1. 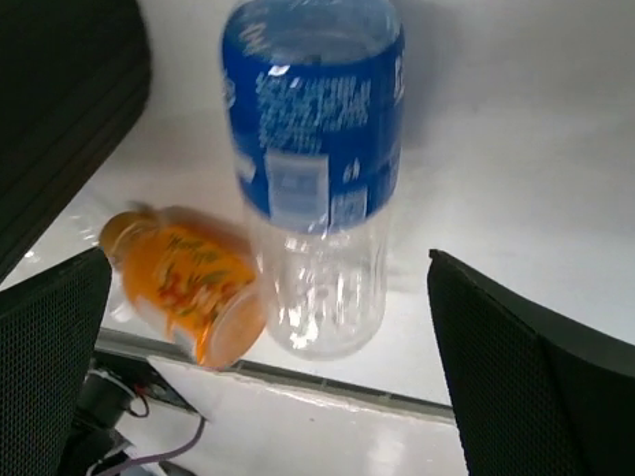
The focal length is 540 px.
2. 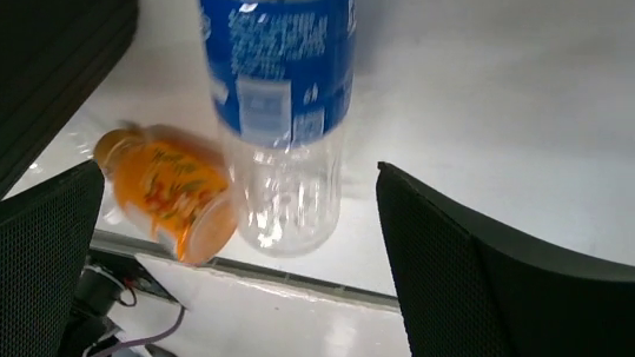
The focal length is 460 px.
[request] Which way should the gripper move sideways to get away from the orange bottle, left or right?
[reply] right
